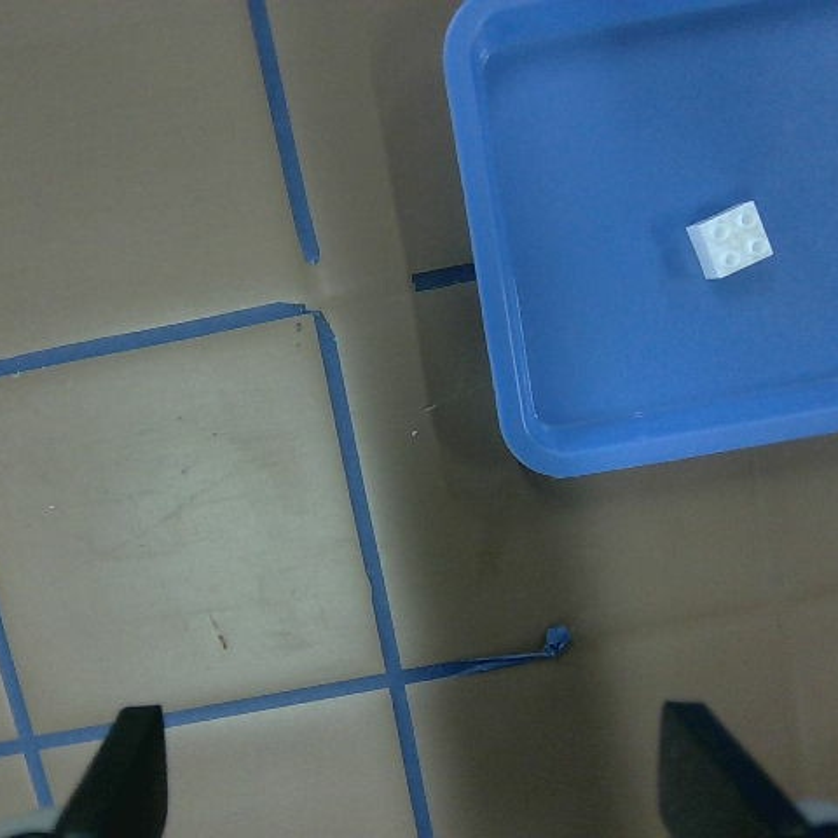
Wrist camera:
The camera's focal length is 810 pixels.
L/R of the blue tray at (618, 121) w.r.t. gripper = right
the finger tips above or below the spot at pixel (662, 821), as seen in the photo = above
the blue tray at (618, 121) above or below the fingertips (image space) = above
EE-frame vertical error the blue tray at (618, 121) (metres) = 0.195 up
